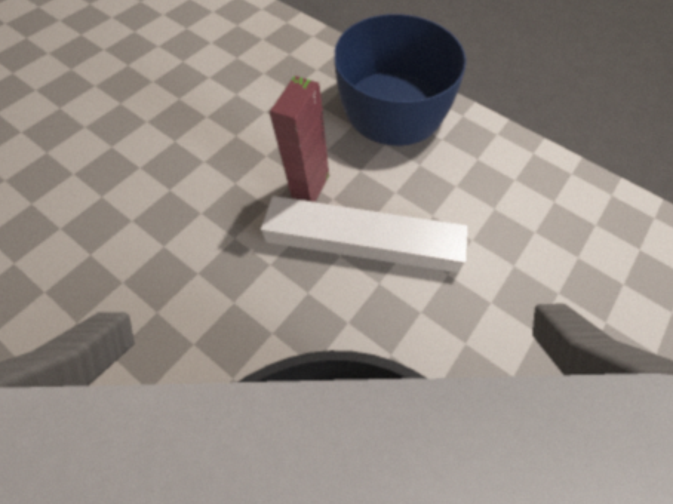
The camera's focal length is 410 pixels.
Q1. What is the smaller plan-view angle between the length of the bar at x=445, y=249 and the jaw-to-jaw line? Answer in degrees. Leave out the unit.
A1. 10

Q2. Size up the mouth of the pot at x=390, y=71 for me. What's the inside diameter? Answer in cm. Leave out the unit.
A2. 11

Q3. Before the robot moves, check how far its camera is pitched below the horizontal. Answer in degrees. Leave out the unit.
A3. 63

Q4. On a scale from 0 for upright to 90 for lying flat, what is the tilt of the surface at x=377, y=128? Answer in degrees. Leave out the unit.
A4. 10

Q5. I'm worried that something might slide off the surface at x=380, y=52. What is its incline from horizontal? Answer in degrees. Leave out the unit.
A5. 81

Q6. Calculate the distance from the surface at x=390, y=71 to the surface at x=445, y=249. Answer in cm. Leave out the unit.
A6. 21

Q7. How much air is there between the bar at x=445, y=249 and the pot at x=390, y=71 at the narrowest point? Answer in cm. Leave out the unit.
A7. 8

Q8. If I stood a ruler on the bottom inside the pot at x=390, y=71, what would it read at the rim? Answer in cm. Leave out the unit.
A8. 5

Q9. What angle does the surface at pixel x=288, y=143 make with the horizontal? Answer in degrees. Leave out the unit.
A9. 90

